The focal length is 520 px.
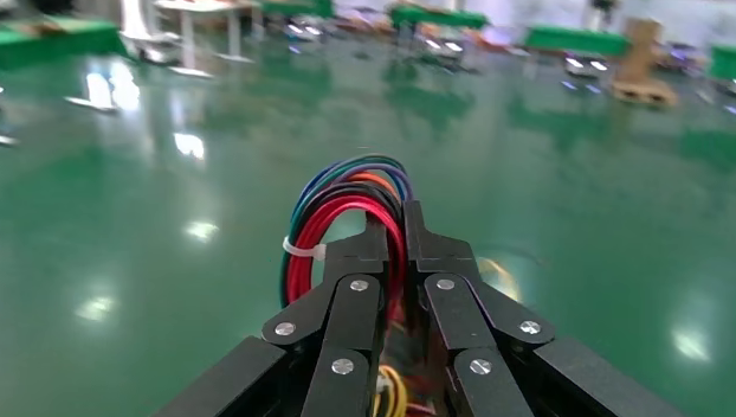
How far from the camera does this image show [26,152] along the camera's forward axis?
2.957m

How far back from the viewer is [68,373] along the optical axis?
1563 mm

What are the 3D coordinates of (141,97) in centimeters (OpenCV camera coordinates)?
(-174.1, -85.1, 392.6)

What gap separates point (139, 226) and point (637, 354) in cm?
210.3

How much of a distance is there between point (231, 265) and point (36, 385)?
2.572ft

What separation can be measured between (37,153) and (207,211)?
1.288 metres

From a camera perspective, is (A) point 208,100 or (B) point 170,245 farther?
(A) point 208,100

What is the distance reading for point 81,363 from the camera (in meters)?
1.603

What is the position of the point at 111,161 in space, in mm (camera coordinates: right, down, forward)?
(-1463, -267, 2912)

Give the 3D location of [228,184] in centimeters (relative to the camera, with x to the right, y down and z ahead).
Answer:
(-73.8, -12.9, 272.8)

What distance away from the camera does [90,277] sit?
77.66 inches

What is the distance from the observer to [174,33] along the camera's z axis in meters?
5.181

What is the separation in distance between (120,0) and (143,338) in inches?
164.43

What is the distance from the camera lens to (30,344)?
166.4cm

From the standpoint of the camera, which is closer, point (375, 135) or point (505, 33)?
point (375, 135)

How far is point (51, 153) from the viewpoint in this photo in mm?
2954

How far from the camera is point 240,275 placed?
2.045m

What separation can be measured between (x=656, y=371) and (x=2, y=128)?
3.799m

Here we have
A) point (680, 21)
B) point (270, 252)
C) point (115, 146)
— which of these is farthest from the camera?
point (680, 21)

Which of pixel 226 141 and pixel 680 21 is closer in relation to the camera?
pixel 226 141

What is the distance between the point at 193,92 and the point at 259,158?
1400 mm

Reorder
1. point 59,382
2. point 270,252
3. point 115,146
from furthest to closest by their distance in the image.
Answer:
1. point 115,146
2. point 270,252
3. point 59,382

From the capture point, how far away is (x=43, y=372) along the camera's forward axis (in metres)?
1.564
